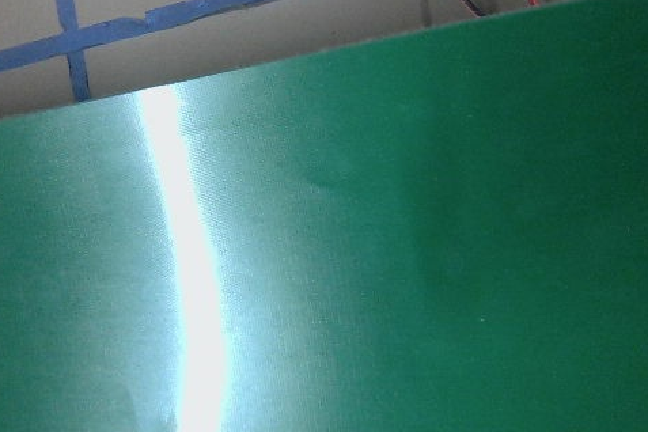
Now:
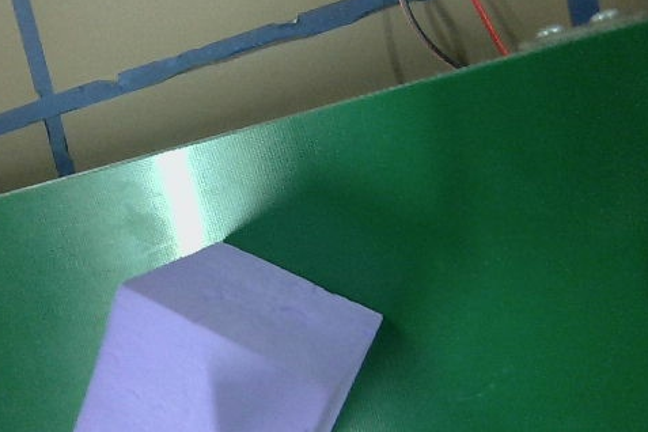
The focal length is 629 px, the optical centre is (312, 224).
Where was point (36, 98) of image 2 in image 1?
[59, 31]
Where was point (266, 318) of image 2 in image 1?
moved
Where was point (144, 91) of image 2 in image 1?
[170, 31]
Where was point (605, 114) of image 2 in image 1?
[641, 72]
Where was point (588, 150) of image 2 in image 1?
[621, 106]
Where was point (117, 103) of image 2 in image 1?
[142, 42]
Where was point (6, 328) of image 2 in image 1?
[18, 252]
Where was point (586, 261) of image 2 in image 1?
[608, 218]
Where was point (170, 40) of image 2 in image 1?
out of view
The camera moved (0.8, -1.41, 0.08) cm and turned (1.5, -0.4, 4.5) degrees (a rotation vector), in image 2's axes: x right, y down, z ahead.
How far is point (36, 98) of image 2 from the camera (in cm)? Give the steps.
In image 1: (59, 31)
Lens distortion: small
With the camera's turn undone = (59, 31) rotated by (-1.5, 0.4, -4.5) degrees = (52, 69)
Parallax in y = 69 - 98 = -29 px
Pixels from centre = 69 - 224 = -155 px
Depth = (focal length * move down - pixels from centre * move ahead) / parallax = (629 * (-1.41) - (-155) * 0.08) / (-29) = (-886.89 - (-12.4)) / (-29) = -874.49 / (-29) = 30.2 cm
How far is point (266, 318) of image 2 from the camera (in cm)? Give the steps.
In image 1: it moved, so can't triangulate
Depth ≈ 17.0 cm
